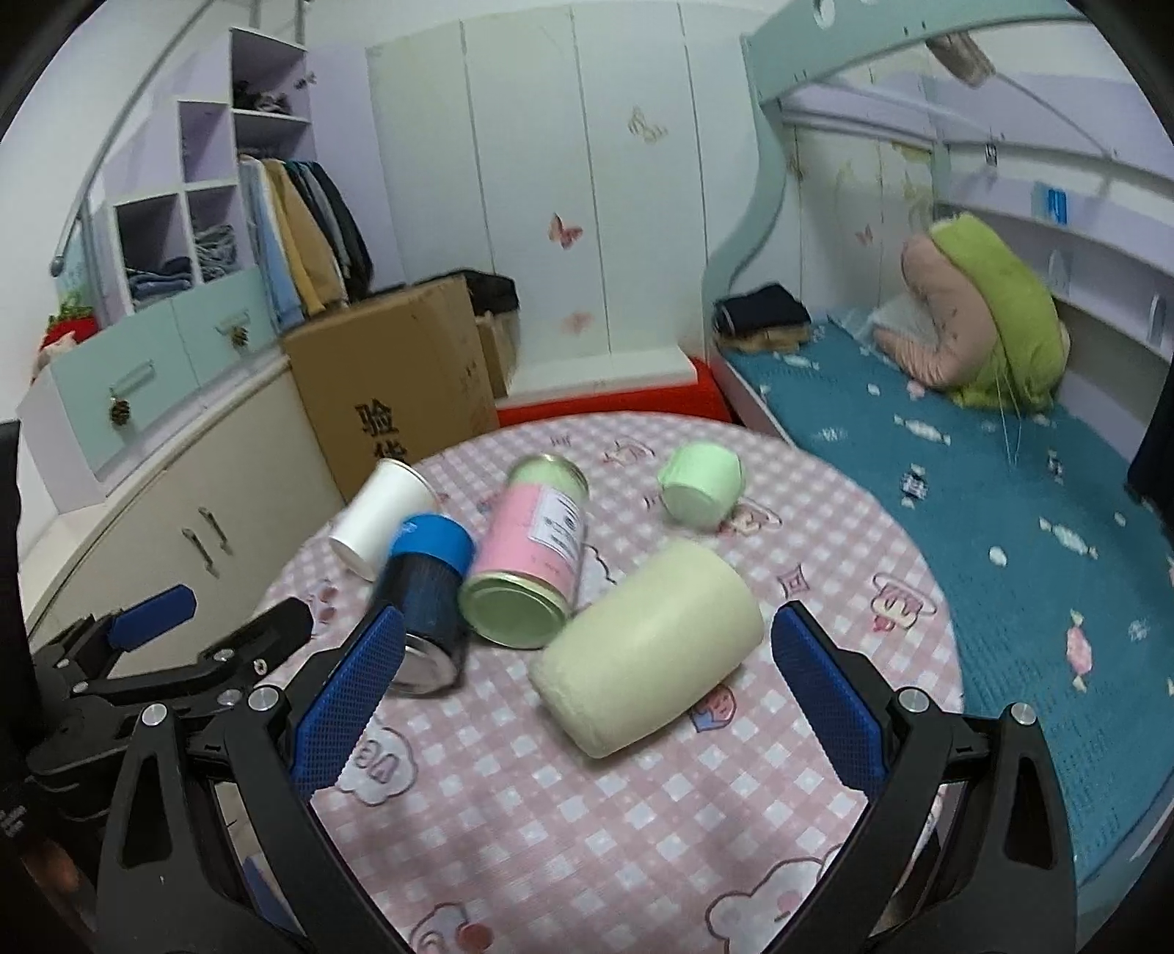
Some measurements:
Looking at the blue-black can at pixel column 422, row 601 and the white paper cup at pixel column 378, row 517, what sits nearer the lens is the blue-black can.
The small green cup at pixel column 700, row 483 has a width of six centimetres.
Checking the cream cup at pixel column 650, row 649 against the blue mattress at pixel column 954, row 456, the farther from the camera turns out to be the blue mattress.
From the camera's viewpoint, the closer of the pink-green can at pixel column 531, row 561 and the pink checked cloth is the pink checked cloth.
